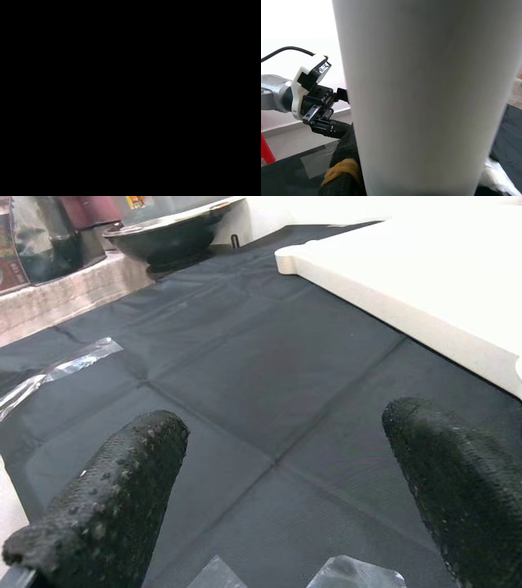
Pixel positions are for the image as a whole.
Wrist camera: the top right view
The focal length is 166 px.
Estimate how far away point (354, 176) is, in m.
0.066
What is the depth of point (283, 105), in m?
0.312
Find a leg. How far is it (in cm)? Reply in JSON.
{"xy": [424, 98], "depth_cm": 4.8}
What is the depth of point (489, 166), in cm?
6.8
